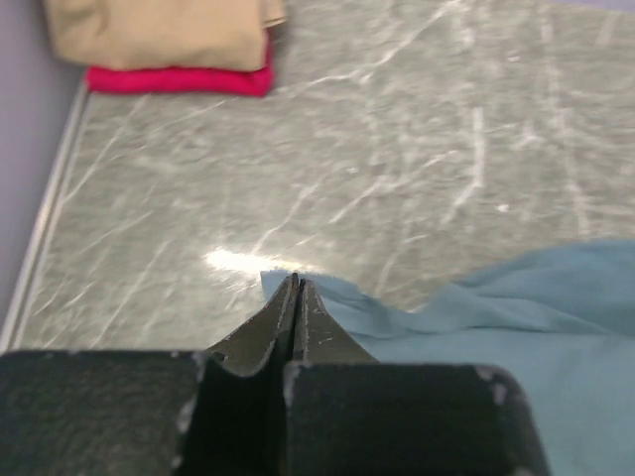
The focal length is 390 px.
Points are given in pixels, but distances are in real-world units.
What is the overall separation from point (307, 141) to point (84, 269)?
289 mm

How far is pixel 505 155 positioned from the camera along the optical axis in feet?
1.492

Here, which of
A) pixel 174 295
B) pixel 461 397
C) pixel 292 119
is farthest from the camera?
pixel 292 119

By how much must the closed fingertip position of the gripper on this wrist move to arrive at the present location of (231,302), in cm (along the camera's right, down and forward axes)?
(-8.6, 5.0, 27.2)

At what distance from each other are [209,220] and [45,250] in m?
0.188

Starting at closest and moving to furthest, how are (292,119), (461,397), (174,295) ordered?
(461,397), (174,295), (292,119)

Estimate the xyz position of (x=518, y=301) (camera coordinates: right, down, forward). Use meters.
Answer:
(0.208, 0.063, 0.396)

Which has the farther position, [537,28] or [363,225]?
[537,28]

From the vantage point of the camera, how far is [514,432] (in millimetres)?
30

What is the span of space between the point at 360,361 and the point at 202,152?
42.2cm

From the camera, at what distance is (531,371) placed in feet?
1.207

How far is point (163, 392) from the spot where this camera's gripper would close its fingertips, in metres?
0.118

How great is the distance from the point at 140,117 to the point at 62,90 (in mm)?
112

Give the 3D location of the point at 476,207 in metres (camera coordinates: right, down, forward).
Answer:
(0.184, -0.038, 0.443)

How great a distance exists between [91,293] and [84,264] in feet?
0.111

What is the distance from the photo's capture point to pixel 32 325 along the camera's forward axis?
0.417 metres

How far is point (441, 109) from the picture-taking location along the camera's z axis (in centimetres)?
46.6

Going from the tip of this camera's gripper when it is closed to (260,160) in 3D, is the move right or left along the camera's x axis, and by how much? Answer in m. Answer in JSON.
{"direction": "left", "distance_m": 0.059}

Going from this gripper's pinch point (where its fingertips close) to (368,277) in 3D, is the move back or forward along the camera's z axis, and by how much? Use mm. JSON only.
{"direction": "forward", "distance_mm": 278}

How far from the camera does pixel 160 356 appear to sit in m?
0.034

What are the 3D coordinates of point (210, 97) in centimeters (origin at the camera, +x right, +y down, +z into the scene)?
(-12.7, -17.3, 46.7)

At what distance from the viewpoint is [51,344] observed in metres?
0.413

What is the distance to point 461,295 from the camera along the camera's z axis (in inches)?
15.90

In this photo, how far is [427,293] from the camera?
0.424m

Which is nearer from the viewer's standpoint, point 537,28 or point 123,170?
point 123,170

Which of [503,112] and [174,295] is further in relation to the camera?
[503,112]

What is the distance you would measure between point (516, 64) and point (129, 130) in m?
0.480
